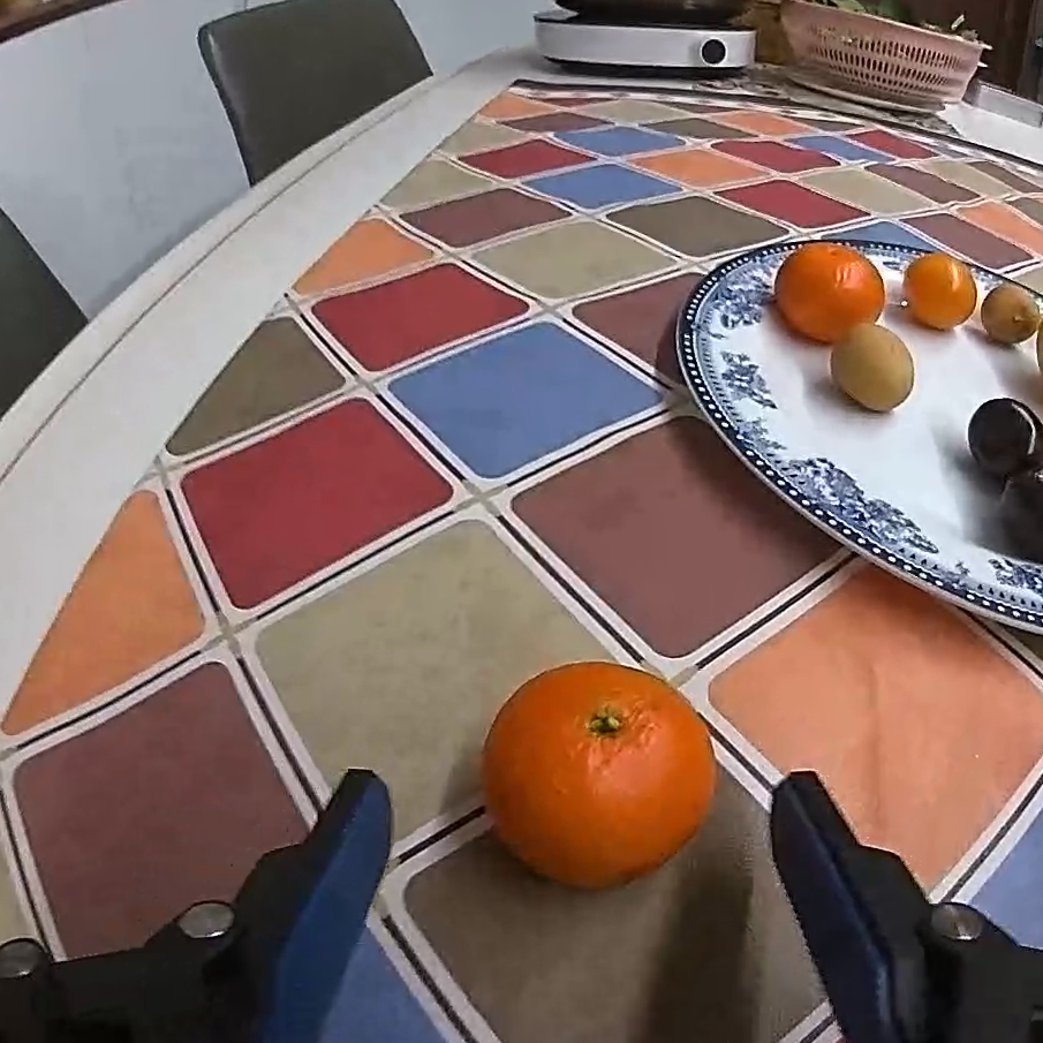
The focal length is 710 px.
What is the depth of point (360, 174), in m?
0.38
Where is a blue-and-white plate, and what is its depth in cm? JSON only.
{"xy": [831, 499], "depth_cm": 17.1}
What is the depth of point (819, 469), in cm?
18.1
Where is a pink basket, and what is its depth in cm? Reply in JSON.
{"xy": [883, 50], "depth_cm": 48.6}
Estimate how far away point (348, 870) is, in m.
0.09
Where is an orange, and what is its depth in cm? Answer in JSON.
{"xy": [601, 790], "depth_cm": 10.8}
